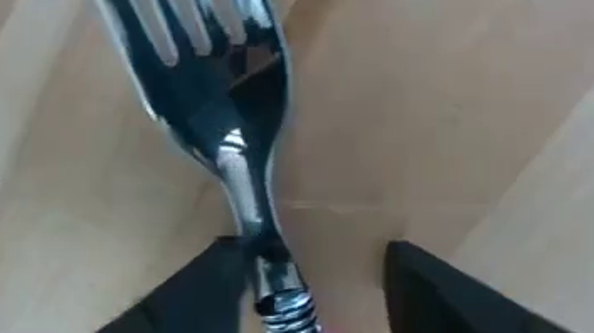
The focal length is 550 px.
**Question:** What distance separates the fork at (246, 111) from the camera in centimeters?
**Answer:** 9.2

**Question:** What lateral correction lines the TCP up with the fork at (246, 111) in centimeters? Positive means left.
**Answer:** 1.1

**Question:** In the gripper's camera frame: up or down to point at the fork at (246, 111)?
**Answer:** up

